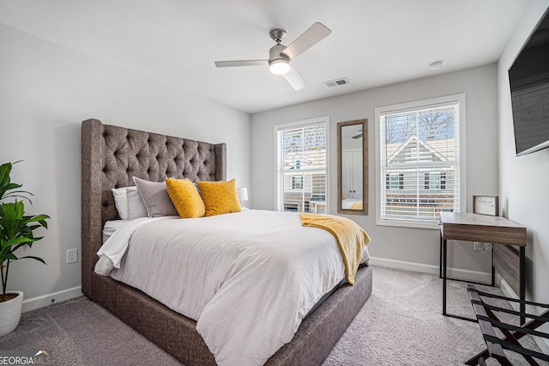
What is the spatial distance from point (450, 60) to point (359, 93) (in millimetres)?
1112

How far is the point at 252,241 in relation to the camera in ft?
4.70

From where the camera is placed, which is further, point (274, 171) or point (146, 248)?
point (274, 171)

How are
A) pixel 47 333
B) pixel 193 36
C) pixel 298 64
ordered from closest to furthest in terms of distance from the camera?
1. pixel 47 333
2. pixel 193 36
3. pixel 298 64

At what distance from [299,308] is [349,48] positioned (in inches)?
93.4

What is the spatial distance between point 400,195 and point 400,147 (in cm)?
62

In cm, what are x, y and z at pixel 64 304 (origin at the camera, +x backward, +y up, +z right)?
(-229, -109, -189)

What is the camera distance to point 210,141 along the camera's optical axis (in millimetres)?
3915

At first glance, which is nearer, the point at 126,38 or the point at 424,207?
the point at 126,38

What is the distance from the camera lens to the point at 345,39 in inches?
91.7

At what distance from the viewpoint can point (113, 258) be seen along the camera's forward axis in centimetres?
198

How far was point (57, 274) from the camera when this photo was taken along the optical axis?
236cm

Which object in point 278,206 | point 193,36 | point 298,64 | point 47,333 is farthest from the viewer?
point 278,206

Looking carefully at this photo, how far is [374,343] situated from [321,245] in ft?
2.65

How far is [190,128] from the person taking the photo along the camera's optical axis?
3.61m

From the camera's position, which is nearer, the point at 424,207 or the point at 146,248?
the point at 146,248

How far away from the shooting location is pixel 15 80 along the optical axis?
2.14 metres

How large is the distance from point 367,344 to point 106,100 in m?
3.28

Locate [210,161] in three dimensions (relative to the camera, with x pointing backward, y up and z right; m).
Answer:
(-3.74, 0.32, -0.93)

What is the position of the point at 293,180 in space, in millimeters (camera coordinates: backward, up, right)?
(-4306, 43, 327)

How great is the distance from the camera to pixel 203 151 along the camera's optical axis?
3.62 metres

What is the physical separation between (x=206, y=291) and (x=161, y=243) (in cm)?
57

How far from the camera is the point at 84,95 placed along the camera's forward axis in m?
2.56
